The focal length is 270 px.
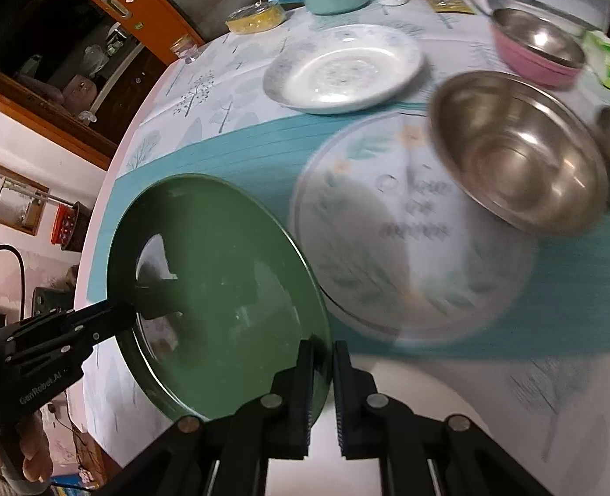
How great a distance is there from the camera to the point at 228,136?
298mm

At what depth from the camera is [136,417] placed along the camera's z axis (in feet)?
0.780

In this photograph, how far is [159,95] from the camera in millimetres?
466

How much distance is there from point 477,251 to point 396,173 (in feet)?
0.292

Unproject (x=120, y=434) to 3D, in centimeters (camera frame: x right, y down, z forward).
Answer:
(-27.3, 25.3, 24.3)

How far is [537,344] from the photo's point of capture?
12.6 cm

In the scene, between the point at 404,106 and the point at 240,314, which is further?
the point at 404,106

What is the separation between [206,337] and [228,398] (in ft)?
0.128

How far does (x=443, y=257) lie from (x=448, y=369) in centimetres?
7.9

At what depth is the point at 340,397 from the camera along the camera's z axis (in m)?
0.076

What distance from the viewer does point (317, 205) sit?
22.1cm

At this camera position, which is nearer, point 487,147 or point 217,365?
point 217,365

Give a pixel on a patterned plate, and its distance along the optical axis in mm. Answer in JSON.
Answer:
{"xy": [386, 240], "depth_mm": 191}

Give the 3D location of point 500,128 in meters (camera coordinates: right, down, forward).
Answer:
(0.162, -0.109, 0.167)

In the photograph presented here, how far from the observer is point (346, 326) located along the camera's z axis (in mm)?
183

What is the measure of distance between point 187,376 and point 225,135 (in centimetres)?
27.0

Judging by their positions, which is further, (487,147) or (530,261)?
(487,147)

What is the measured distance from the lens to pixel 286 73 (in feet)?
0.935

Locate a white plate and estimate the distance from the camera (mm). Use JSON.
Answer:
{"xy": [342, 71], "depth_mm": 267}
